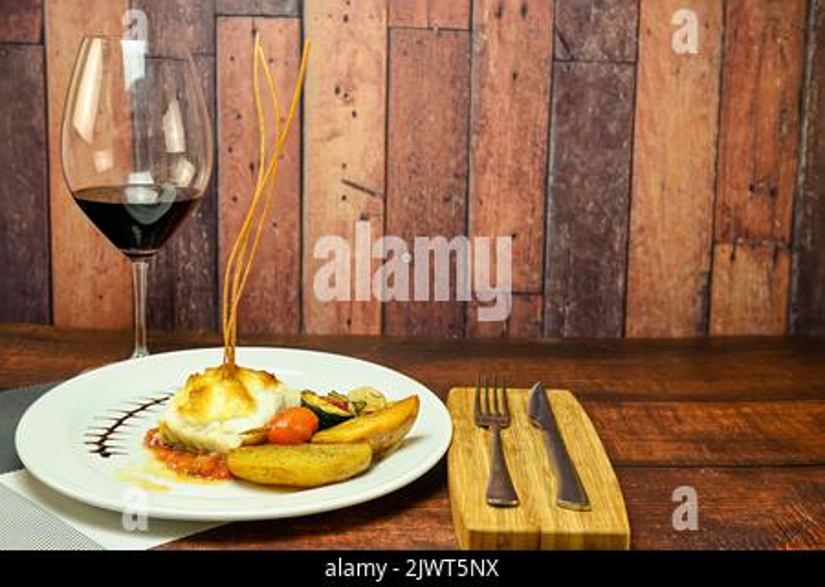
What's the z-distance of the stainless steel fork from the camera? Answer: About 4.0 feet.
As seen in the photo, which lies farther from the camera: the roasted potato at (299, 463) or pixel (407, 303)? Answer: Pixel (407, 303).
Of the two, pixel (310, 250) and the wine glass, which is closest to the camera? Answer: The wine glass.
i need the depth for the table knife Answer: About 3.8 feet.
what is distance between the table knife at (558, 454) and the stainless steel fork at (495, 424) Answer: About 0.2 feet.
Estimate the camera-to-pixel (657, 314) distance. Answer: About 5.5 feet.
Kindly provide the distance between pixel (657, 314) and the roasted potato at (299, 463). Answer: About 2.2 feet.
